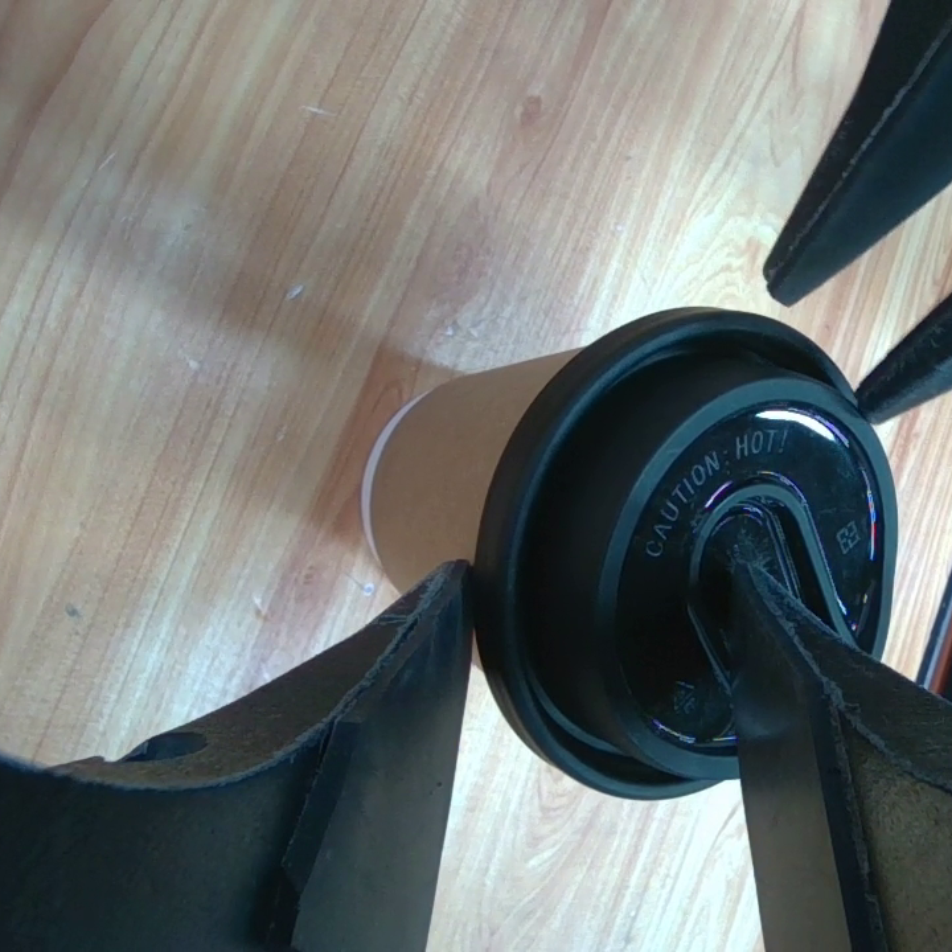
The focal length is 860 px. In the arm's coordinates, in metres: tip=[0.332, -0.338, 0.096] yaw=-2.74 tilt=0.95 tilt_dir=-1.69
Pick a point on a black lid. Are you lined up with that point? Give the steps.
Black lid: pixel (693, 425)
Spot straight below the gripper: (598, 593)
Error right in the picture ≈ 0.004 m
Error up in the picture ≈ 0.029 m
Picture right, in the arm's axes = (cos(yaw), sin(yaw)) = (cos(-2.74), sin(-2.74)) = (-0.920, -0.391)
Picture up, in the arm's axes = (-sin(yaw), cos(yaw)) = (0.391, -0.920)
Move = error right × picture right + error up × picture up = 0.004 × (-0.920, -0.391) + 0.029 × (0.391, -0.920) = (0.008, -0.028) m
New position = tip + move = (0.332, -0.338) + (0.008, -0.028) = (0.340, -0.366) m
Distance to move = √(0.008² + (-0.028)²) = 0.029 m
Lined up (within 0.02 m)? 0.029 ≥ 0.02, so no
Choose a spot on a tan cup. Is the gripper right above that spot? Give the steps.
Tan cup: pixel (440, 440)
Spot straight below the gripper: (598, 593)
Error right in the picture ≈ -0.009 m
Error up in the picture ≈ 0.025 m
Picture right, in the arm's axes = (cos(yaw), sin(yaw)) = (cos(-2.74), sin(-2.74)) = (-0.920, -0.391)
Picture up, in the arm's axes = (-sin(yaw), cos(yaw)) = (0.391, -0.920)
Move = error right × picture right + error up × picture up = -0.009 × (-0.920, -0.391) + 0.025 × (0.391, -0.920) = (0.018, -0.019) m
New position = tip + move = (0.332, -0.338) + (0.018, -0.019) = (0.350, -0.357) m
Distance to move = √(0.018² + (-0.019)²) = 0.026 m
Lined up (within 0.02 m)? 0.026 ≥ 0.02, so no
